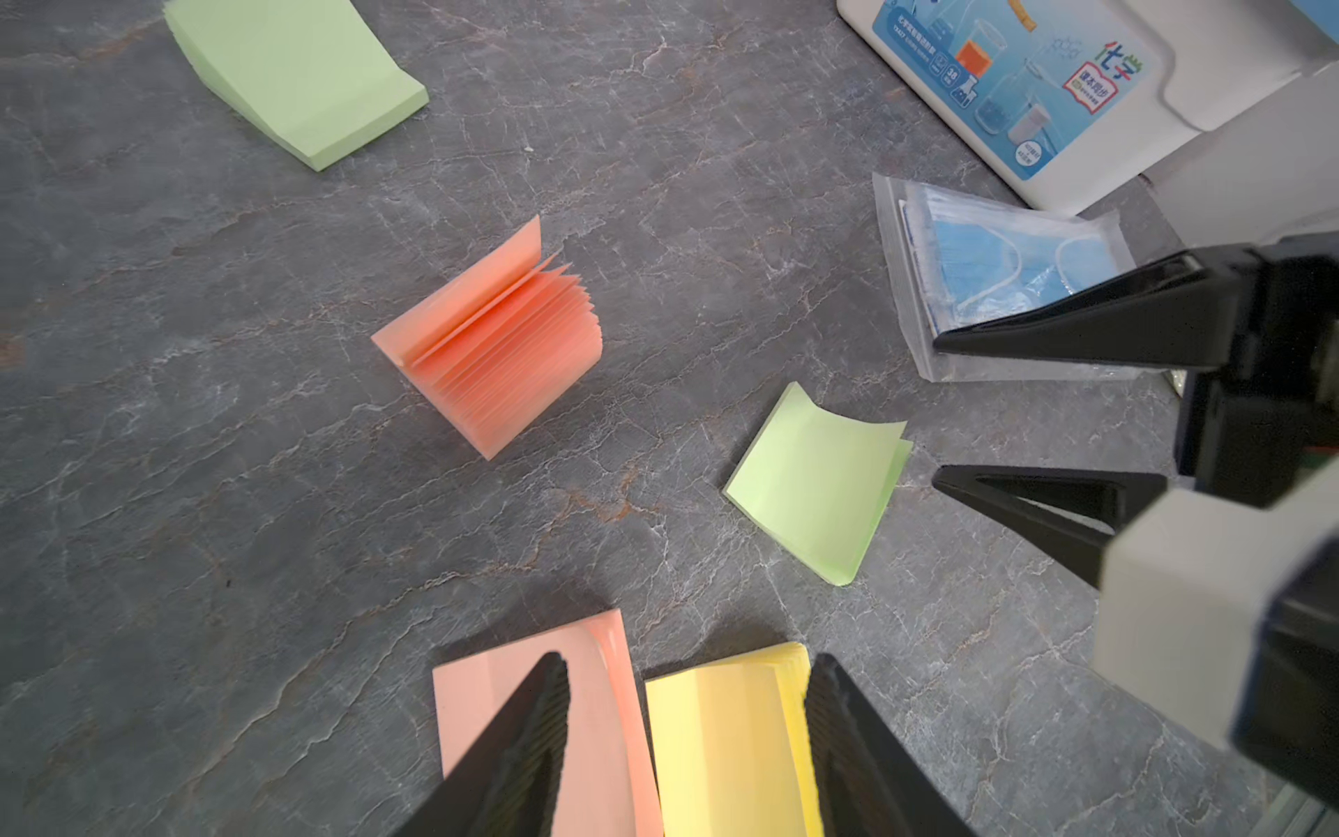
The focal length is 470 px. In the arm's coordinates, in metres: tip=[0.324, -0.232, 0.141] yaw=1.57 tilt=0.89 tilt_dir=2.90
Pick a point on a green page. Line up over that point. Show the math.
Green page: at (811, 483)
Going straight down, the gripper lands at: (613, 652)
Gap right in the image ≈ 0.110 m
Gap up in the image ≈ 0.074 m
Image right, in the arm's axes = (cos(yaw), sin(yaw)) = (cos(1.57), sin(1.57)) = (0.001, 1.000)
Image up, in the arm's axes = (-sin(yaw), cos(yaw)) = (-1.000, 0.001)
Move = gap right · image right + gap up · image up = 0.110 · (0.001, 1.000) + 0.074 · (-1.000, 0.001) = (-0.074, 0.110) m
Target = tip + move = (0.324, -0.232) + (-0.074, 0.110) = (0.250, -0.122) m
Length of the move = √((-0.074)² + 0.110²) = 0.133 m
Already lined up (within 0.02 m)? 0.133 ≥ 0.02, so no
